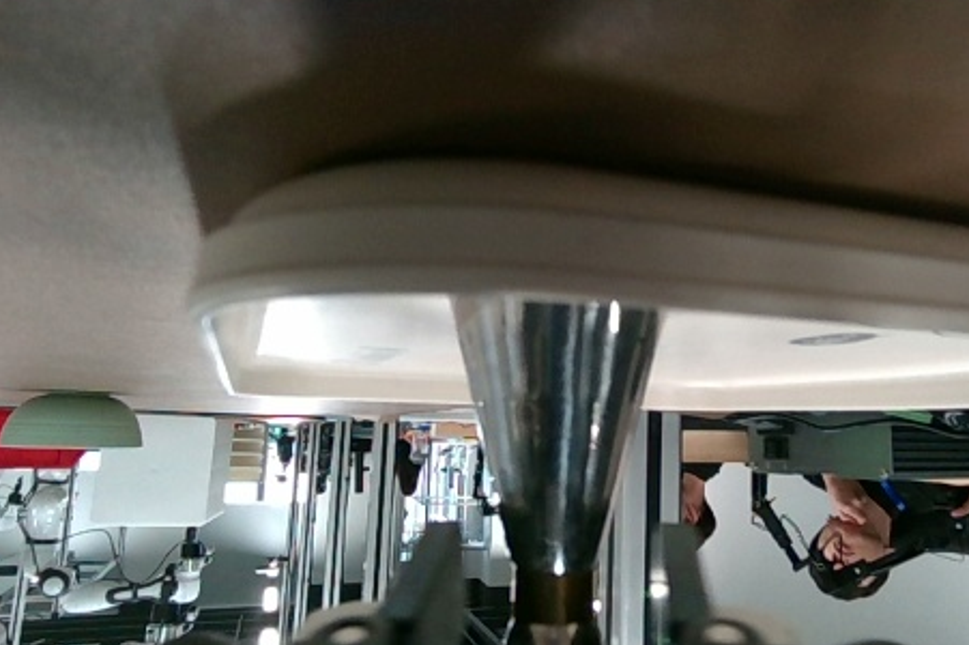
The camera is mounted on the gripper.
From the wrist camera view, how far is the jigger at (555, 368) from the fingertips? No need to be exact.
7cm.
